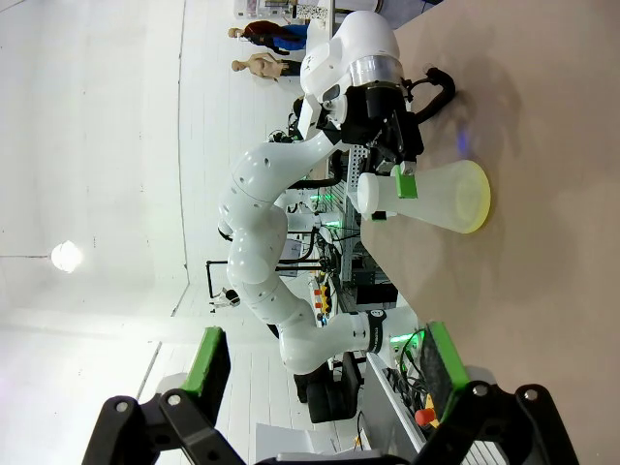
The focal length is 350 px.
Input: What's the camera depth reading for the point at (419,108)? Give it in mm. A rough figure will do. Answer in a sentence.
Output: The range from the camera to the point at (419,108) is 624 mm.
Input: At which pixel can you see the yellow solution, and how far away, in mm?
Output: (475,199), 458 mm
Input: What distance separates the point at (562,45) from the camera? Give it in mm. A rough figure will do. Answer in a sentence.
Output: Along the camera's viewing axis, the point at (562,45) is 259 mm out.
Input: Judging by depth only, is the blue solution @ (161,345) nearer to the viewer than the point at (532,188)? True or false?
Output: I can't find the blue solution in this picture.
